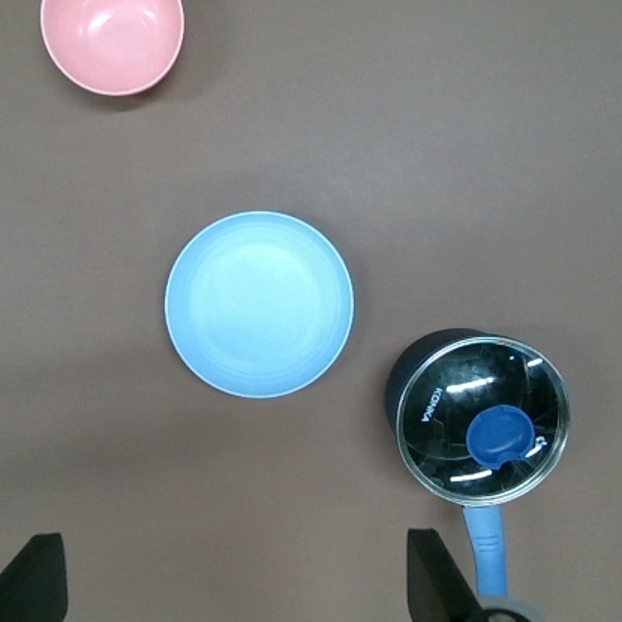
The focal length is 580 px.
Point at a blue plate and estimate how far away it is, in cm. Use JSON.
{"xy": [260, 306], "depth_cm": 63.0}
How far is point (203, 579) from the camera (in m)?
0.684
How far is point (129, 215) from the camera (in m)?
0.625
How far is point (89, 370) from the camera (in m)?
0.651
